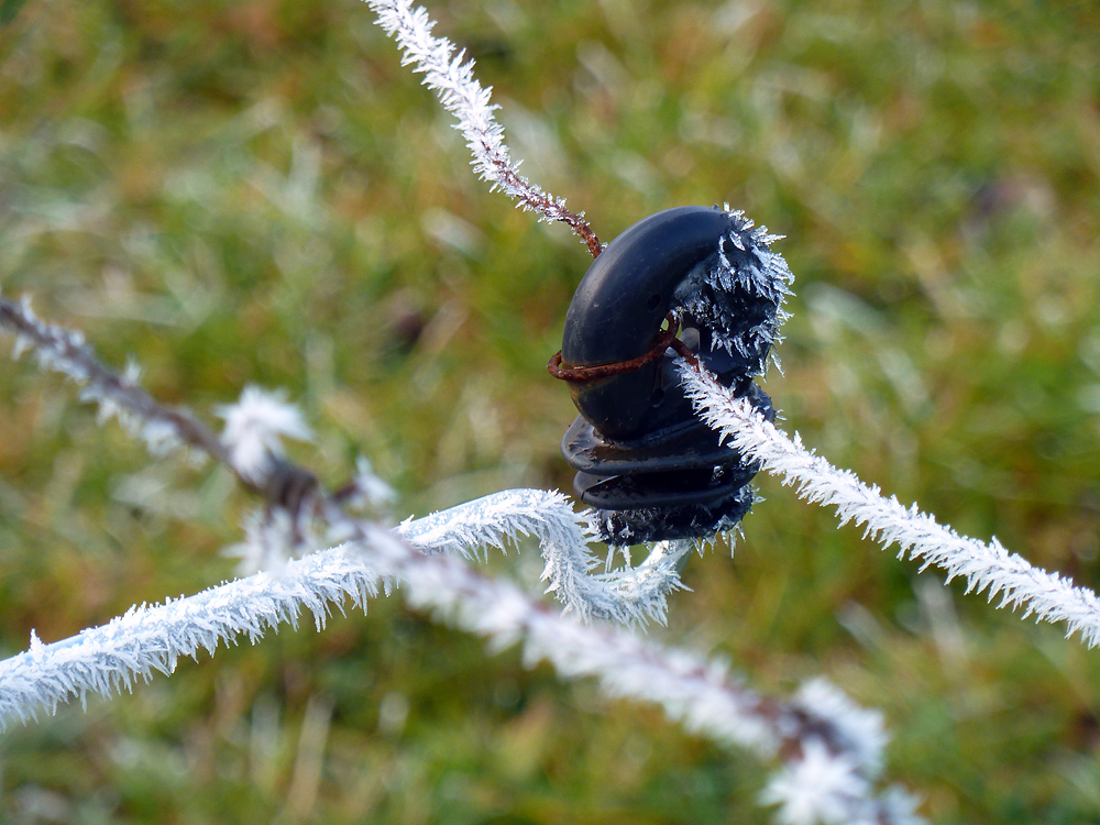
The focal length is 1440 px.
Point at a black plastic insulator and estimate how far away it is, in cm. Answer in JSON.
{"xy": [650, 398], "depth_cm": 22.9}
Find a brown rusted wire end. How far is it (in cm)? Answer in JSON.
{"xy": [624, 365], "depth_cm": 22.1}
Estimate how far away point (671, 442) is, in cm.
23.1
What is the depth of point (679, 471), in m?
0.232
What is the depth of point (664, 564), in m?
0.252
